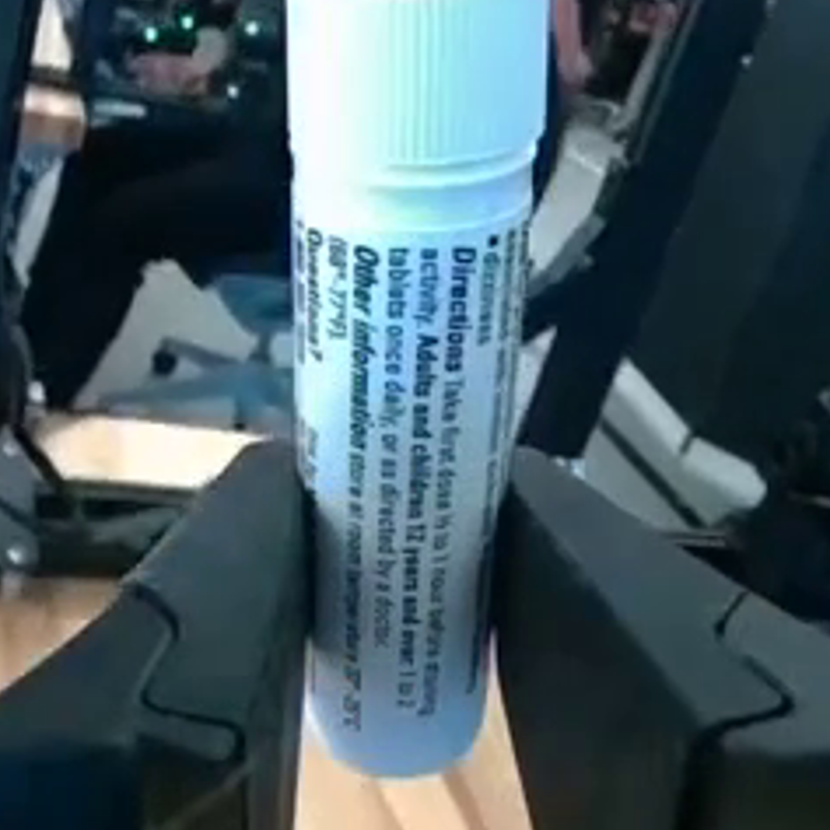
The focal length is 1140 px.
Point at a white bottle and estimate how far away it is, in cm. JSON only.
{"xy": [418, 5], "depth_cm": 7.6}
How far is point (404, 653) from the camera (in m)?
0.10
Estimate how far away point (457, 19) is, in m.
0.08
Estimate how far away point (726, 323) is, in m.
2.81
